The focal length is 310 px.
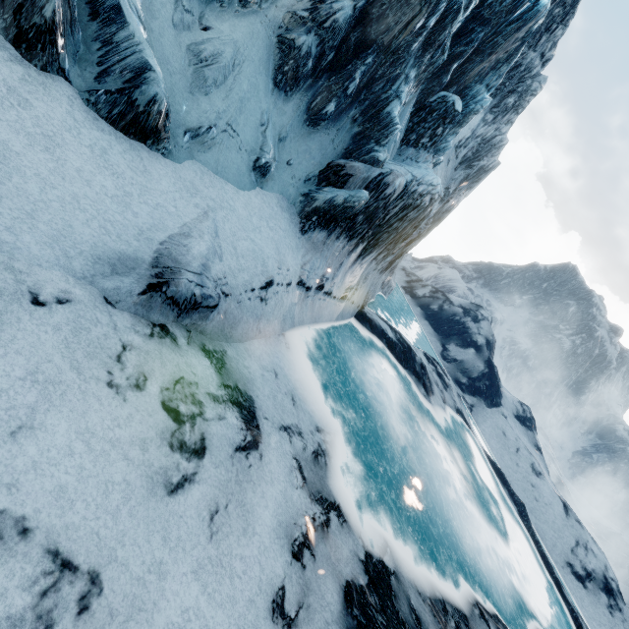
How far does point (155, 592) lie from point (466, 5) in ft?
45.5

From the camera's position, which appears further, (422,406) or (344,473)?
(422,406)

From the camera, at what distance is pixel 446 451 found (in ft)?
53.9

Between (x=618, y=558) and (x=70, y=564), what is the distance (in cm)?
6580

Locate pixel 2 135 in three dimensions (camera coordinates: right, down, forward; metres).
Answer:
(-3.80, -2.19, 3.83)

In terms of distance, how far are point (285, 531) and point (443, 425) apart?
1594 centimetres

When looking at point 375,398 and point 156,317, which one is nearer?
point 156,317

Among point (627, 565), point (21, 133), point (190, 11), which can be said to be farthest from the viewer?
point (627, 565)

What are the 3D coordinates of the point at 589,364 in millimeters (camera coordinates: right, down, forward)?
(60376, 10909, 69125)

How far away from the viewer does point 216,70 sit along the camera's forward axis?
6441 millimetres

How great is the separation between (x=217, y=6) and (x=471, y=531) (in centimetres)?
1892

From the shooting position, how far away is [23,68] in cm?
416

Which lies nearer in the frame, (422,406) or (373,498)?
(373,498)

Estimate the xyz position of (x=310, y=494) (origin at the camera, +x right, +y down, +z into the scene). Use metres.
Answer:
(-0.08, 3.34, 5.82)

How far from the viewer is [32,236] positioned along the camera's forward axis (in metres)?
3.84

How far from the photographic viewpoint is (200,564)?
3605mm

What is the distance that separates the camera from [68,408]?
3.33 meters

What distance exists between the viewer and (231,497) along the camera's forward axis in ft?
14.4

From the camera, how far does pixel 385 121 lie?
360 inches

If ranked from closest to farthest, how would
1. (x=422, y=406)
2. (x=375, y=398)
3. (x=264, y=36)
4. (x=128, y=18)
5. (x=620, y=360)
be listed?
(x=128, y=18) < (x=264, y=36) < (x=375, y=398) < (x=422, y=406) < (x=620, y=360)

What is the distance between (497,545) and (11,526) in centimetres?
1922

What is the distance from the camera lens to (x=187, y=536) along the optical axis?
143 inches

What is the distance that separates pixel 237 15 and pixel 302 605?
10706 mm
